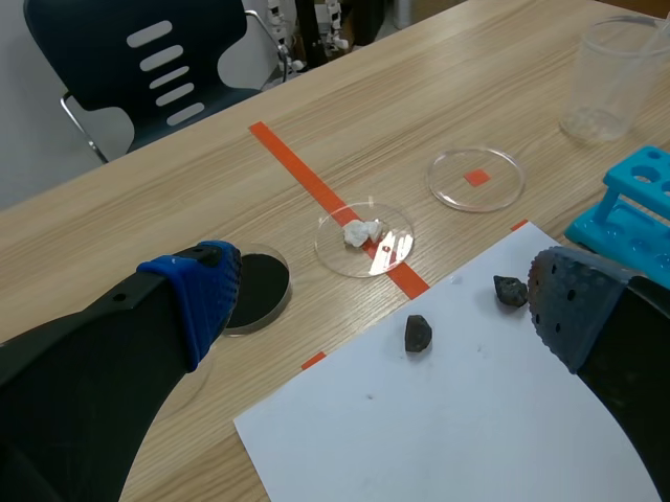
Check if the point at (x=134, y=287) is closer to camera than the point at (x=532, y=67). Answer yes or no.
Yes
Checking: how far is the point at (x=103, y=391) from my camera right now? Answer in centimeters. Digits only.
7.2
Nearer to camera: the point at (x=31, y=201), or the point at (x=398, y=403)?
point at (x=398, y=403)
